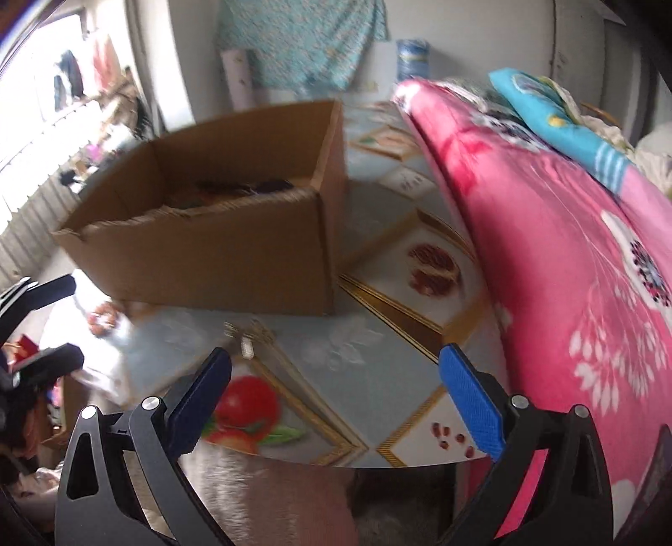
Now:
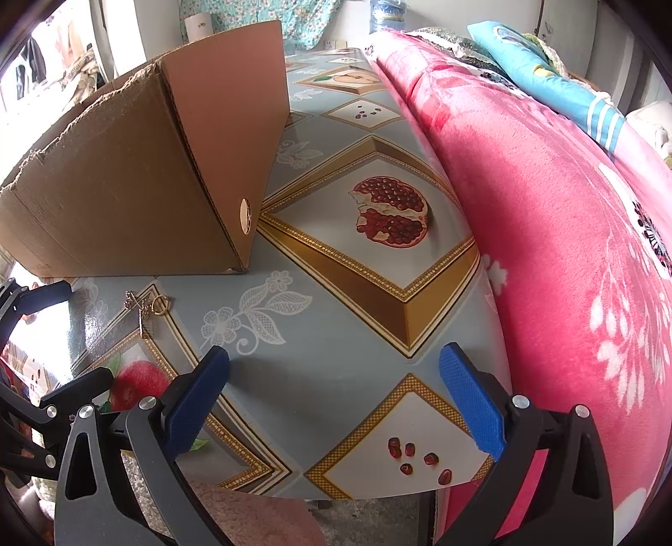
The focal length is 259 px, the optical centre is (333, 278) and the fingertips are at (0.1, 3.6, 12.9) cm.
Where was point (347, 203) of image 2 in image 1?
[401, 265]
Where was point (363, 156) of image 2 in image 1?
[410, 225]
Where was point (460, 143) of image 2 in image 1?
[482, 211]
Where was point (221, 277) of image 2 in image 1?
[312, 317]
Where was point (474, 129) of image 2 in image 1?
[494, 198]
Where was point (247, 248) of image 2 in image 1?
[334, 298]
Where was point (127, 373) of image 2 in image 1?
[236, 385]
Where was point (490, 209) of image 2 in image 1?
[502, 269]
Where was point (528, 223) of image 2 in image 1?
[529, 278]
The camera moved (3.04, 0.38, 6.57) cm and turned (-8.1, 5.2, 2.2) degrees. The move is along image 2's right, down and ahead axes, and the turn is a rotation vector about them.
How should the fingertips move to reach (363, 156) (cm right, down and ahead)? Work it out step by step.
Same point in image 1: (410, 225)
Lens distortion: too large to triangulate
Depth by eye ~ 18.6 cm
Right of the camera ~ 2.4 cm
Down from the camera ~ -9.6 cm
From the fingertips = (right, down, depth) - fingertips = (2.4, -9.6, 18.6) - (0.1, 3.6, 12.9) = (2.3, -13.2, 5.7) cm
Between the fingers? no
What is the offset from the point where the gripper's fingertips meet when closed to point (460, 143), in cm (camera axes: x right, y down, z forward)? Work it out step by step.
Same point in image 1: (482, 211)
Lens distortion: too large to triangulate
Depth by eye ~ 21.0 cm
Right of the camera ~ 12.7 cm
Down from the camera ~ -13.4 cm
From the fingertips = (right, down, depth) - fingertips = (12.7, -13.4, 21.0) - (0.1, 3.6, 12.9) = (12.6, -17.0, 8.1) cm
Between the fingers? no
